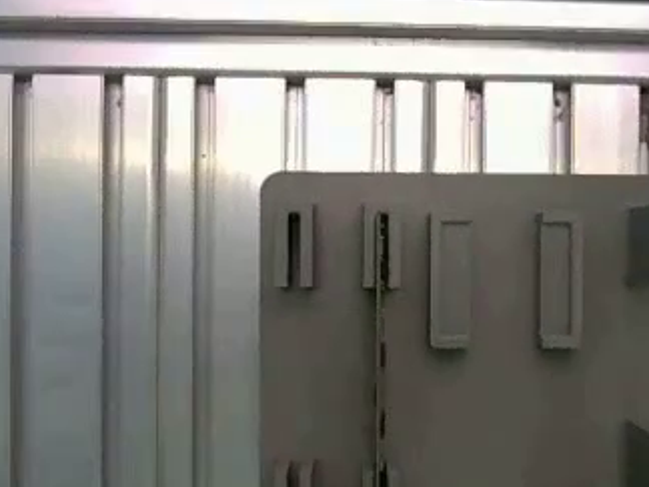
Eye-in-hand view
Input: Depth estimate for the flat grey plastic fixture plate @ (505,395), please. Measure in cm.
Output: 33.9 centimeters
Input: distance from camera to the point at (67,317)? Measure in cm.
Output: 35.7 centimeters
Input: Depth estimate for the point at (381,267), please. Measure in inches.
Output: 12.9 inches
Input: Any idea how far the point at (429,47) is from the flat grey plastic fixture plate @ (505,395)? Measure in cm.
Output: 15.8 centimeters
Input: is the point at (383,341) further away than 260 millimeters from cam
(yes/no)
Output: Yes
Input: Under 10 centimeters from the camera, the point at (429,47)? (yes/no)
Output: No
